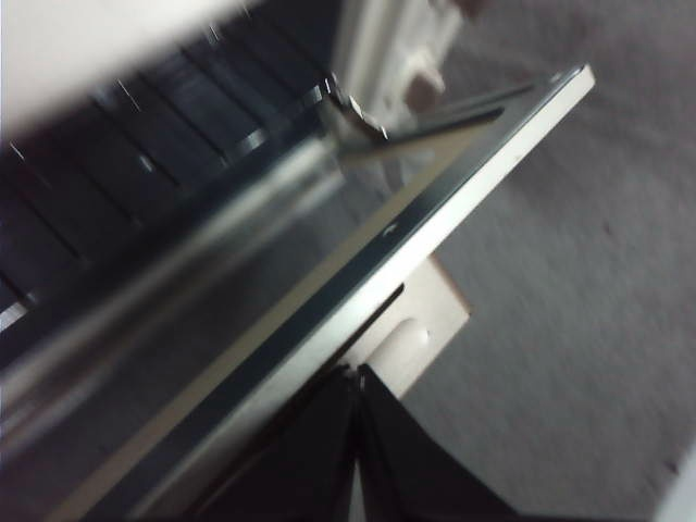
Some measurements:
What's the depth of the surface at column 507, row 268 in this frame?
Answer: 329 millimeters, roughly.
What's the depth of the surface at column 668, row 221 in this frame?
Answer: 363 millimeters, roughly.
What's the depth of the surface at column 557, row 296 in this frame?
Answer: 328 millimeters, roughly.
